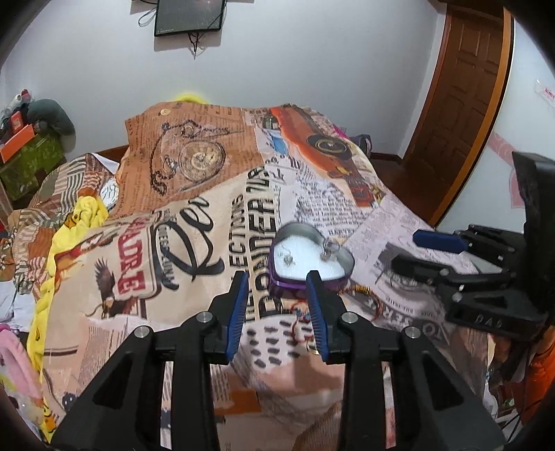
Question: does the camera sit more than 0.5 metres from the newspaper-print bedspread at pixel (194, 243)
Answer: no

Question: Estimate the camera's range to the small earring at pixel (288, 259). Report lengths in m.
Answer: 0.237 metres

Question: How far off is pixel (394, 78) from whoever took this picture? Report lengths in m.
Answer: 1.324 metres

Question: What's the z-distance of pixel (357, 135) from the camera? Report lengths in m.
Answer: 1.708 metres

